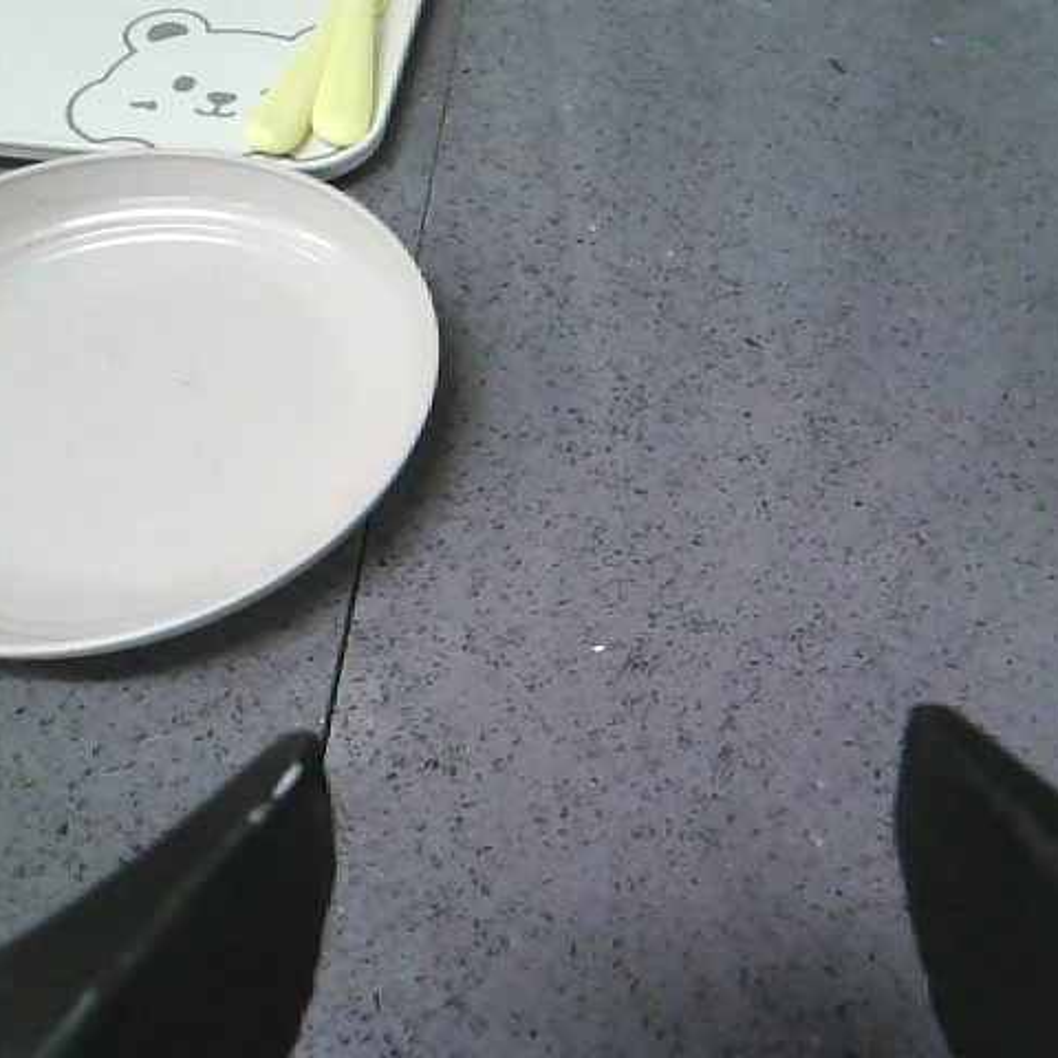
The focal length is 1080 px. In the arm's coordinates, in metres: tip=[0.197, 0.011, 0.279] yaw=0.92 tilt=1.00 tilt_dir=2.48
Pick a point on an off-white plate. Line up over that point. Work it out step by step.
Off-white plate: pixel (126, 395)
Where the gripper would land: below the picture
Offset right in the picture: about -0.158 m
Offset up in the picture: about 0.198 m
Picture right, in the arm's axes = (cos(yaw), sin(yaw)) = (cos(0.92), sin(0.92)) = (0.606, 0.796)
Picture up, in the arm's axes = (-sin(yaw), cos(yaw)) = (-0.796, 0.606)
Move = offset right * picture right + offset up * picture up = -0.158 * (0.606, 0.796) + 0.198 * (-0.796, 0.606) = (-0.253, -0.006) m
Target = tip + move = (0.197, 0.011) + (-0.253, -0.006) = (-0.056, 0.005) m
Distance to move = sqrt((-0.253)^2 + (-0.006)^2) = 0.253 m
Lined up already (within 0.02 m)? 0.253 >= 0.02, so no
